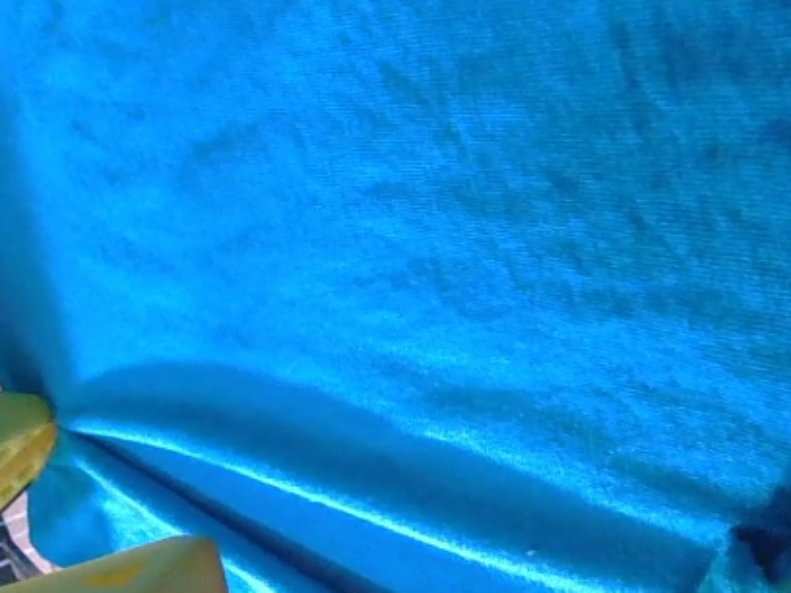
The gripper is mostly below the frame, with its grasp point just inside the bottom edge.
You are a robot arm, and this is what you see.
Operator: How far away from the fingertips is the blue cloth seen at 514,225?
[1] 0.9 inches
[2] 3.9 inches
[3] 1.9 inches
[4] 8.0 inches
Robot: [3]
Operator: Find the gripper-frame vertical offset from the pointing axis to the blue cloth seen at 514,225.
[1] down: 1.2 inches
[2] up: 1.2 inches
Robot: [2]
